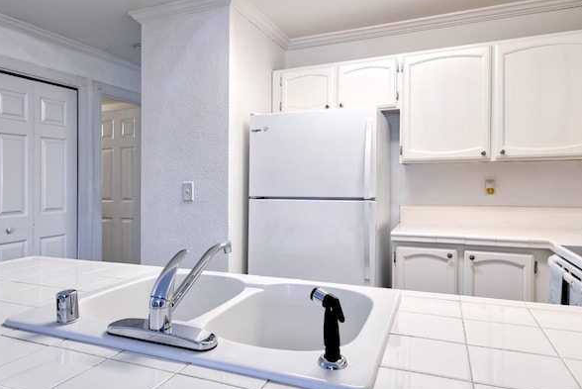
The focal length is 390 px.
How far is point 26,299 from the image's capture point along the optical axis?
1.04 m

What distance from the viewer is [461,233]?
226cm

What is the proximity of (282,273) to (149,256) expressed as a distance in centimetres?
93

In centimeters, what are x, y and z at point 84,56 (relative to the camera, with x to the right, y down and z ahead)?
(-177, -118, 335)

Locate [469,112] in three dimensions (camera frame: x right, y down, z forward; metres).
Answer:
(1.09, -0.50, 2.39)

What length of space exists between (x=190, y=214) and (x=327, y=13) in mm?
1643

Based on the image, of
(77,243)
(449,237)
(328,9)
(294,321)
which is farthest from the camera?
(77,243)

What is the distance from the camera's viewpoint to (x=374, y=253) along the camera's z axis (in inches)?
88.5

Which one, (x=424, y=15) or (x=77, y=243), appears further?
(x=77, y=243)

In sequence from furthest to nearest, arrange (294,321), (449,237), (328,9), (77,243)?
(77,243) → (328,9) → (449,237) → (294,321)

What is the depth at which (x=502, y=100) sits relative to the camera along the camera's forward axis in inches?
91.4

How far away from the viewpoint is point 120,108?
4199 mm

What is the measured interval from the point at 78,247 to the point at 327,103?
7.92 feet

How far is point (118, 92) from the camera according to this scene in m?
3.63

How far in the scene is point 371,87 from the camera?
104 inches

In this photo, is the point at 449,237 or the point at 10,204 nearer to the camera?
the point at 449,237

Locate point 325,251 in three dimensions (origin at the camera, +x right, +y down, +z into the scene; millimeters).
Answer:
(202, 340, 2325)

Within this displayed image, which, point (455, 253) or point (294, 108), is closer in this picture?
point (455, 253)

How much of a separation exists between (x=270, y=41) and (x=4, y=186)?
7.24ft

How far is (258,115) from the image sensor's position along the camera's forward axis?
8.24 ft

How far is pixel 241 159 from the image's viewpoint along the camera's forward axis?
102 inches

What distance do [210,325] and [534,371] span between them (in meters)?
0.62

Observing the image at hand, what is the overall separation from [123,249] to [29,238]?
1.17 meters
